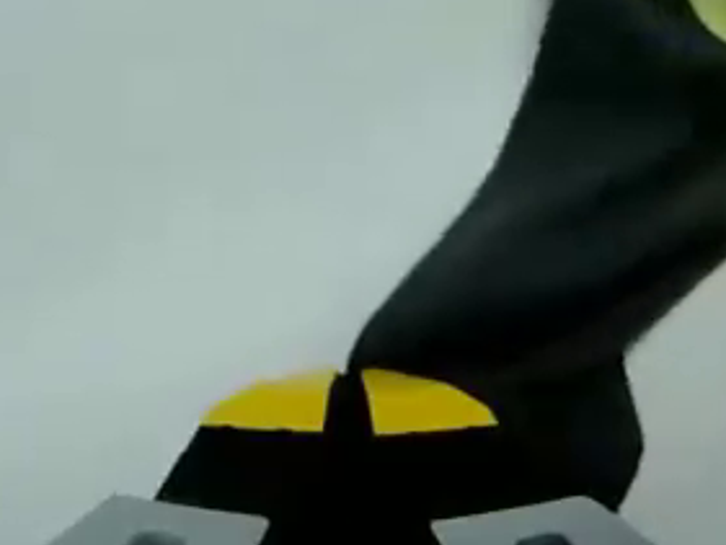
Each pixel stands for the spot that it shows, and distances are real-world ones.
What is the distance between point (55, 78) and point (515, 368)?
216mm

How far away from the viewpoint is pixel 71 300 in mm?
174

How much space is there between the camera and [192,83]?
201 mm

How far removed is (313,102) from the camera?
198 millimetres

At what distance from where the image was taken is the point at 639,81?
0.588 feet

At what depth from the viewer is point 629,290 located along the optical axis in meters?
0.16

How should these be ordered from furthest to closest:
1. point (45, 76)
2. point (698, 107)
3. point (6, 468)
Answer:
point (45, 76) → point (698, 107) → point (6, 468)

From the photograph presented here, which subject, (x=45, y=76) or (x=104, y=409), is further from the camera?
(x=45, y=76)

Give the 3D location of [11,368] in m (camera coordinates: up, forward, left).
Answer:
(-0.041, 0.166, 0.123)

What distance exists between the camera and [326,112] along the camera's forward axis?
19.6cm

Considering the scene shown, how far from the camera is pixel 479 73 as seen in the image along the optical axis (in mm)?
201

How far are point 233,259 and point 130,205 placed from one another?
45mm

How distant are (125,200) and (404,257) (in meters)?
0.10

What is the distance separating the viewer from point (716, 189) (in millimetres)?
171

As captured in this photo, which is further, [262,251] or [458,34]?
[458,34]

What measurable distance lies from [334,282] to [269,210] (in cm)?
3.4

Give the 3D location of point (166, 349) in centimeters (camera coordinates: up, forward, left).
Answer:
(-2.7, 17.0, 6.3)
